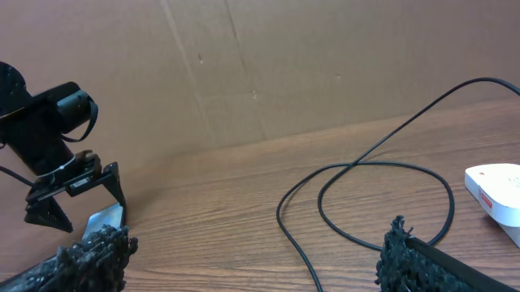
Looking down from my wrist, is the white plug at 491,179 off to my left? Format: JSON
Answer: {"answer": false}
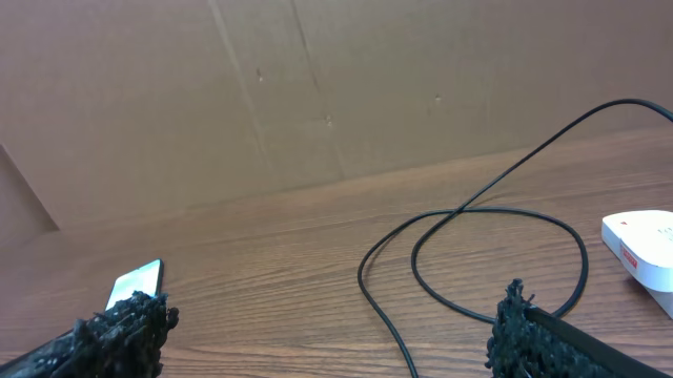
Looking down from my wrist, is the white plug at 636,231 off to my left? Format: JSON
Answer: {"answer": false}
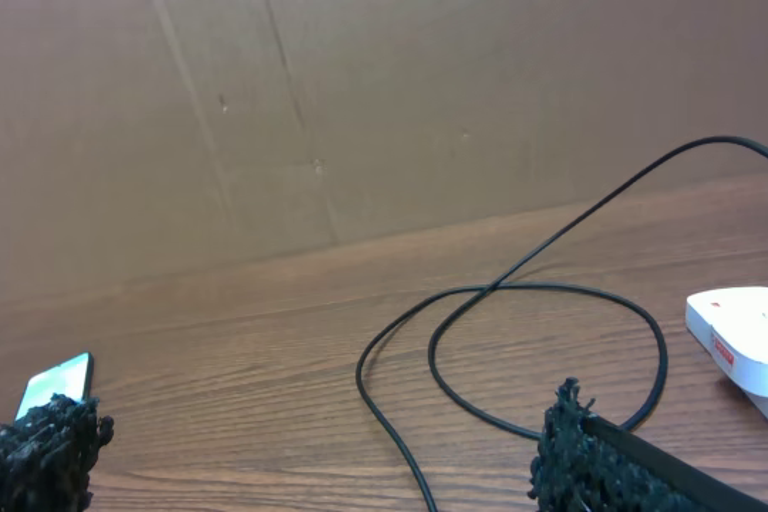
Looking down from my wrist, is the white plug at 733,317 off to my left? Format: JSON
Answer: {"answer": false}
